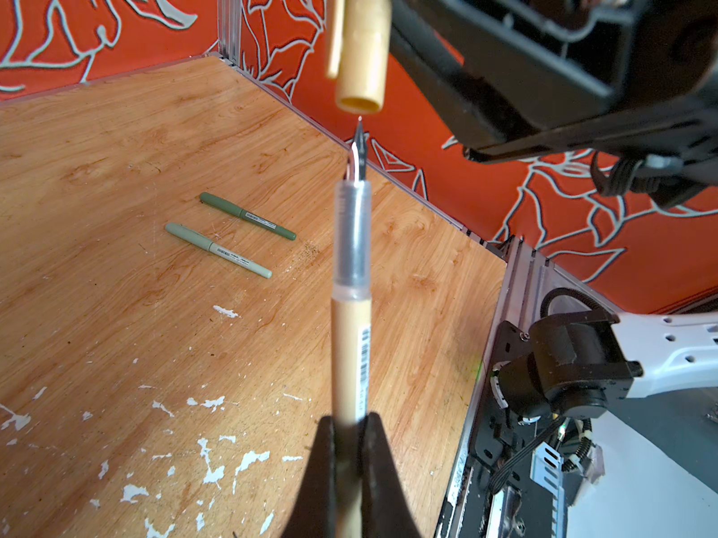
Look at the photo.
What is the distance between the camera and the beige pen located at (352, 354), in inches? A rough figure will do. ~3 in
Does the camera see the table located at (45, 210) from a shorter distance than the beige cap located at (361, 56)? No
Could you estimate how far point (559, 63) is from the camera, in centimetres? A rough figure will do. ~8 cm
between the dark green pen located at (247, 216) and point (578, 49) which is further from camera The dark green pen located at (247, 216)
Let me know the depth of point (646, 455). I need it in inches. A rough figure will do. ~17 in
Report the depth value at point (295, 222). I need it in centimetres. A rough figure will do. ~44 cm
